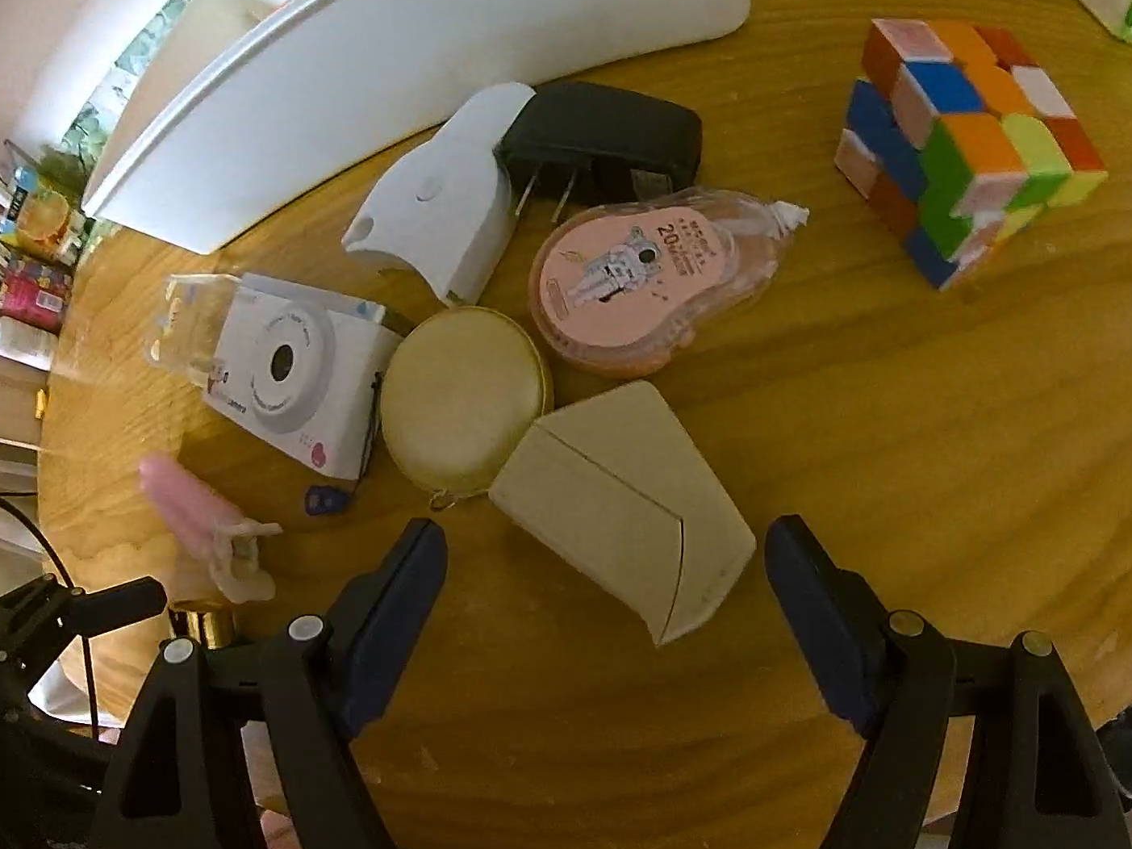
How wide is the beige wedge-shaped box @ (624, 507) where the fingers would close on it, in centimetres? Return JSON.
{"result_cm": 3.9}
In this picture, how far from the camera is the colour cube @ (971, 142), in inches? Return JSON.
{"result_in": 3.1}
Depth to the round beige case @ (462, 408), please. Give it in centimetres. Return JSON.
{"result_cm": 13.1}
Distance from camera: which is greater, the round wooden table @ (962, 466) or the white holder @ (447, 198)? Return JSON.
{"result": "white holder"}
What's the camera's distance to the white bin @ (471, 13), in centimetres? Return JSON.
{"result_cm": 12.3}
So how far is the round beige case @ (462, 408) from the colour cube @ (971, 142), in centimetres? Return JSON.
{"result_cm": 14.4}
